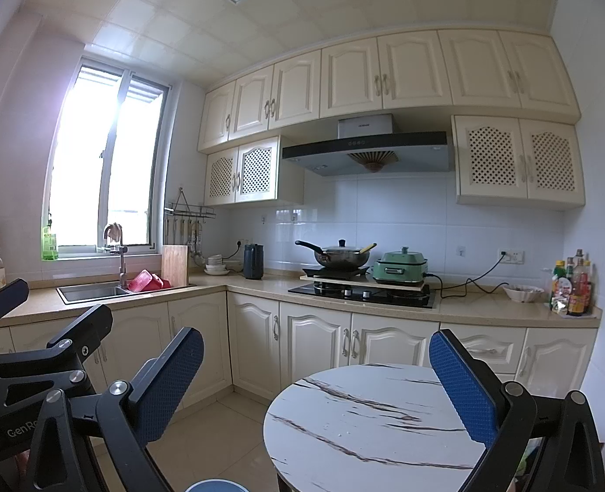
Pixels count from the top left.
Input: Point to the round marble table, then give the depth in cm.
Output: 361,430, 44 cm
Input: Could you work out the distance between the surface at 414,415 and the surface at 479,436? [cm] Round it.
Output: 55 cm
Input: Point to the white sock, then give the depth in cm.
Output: No white sock in view, so I can't say.
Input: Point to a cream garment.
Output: I can't see the cream garment here.
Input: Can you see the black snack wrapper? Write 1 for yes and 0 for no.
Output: 0
